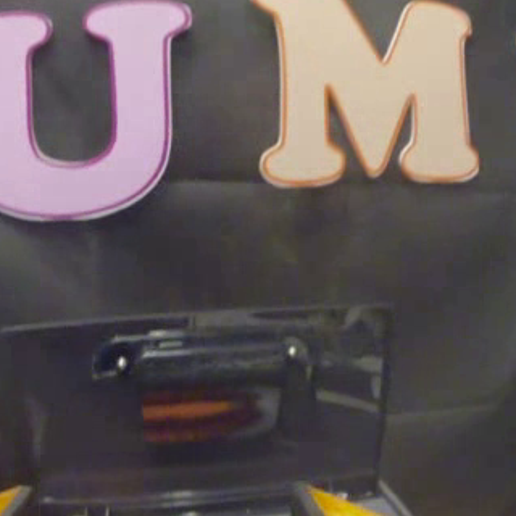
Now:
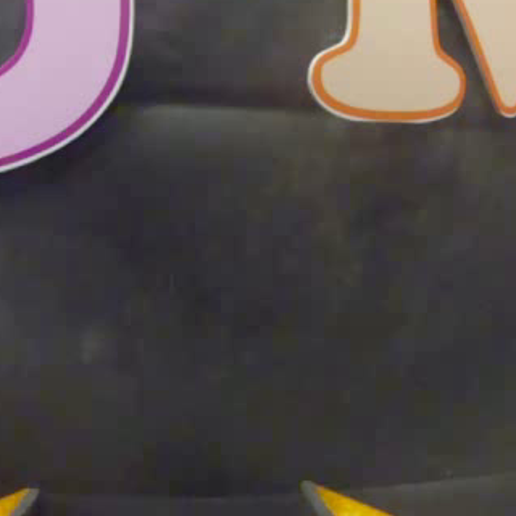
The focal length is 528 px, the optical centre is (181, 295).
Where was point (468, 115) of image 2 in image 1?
[350, 177]
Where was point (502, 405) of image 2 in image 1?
[403, 356]
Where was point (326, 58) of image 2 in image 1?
[269, 154]
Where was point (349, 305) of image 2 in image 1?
[291, 290]
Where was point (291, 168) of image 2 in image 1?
[253, 213]
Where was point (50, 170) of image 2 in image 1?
[117, 216]
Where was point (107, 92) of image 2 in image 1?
[156, 175]
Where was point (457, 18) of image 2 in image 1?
[341, 122]
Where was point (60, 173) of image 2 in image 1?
[122, 218]
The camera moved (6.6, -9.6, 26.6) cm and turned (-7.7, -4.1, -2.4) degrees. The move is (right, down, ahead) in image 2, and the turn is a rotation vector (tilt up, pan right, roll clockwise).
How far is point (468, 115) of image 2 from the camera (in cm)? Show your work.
Match in image 1: (350, 177)
Lens distortion: too large to triangulate
Depth ≈ 29.6 cm
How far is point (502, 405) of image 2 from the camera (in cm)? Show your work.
Match in image 1: (403, 356)
Lens distortion: too large to triangulate
Depth ≈ 40.8 cm
